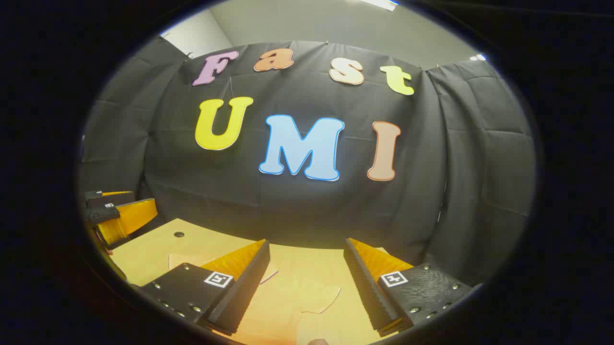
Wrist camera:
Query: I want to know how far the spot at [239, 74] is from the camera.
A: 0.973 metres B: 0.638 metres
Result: B
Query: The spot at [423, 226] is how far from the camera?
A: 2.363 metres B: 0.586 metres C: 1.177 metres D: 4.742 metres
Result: B
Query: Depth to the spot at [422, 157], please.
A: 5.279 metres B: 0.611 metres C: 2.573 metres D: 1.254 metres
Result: B
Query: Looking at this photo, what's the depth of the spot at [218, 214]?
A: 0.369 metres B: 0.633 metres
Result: B
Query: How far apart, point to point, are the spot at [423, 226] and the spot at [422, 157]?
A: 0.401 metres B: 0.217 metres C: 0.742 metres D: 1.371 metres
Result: A
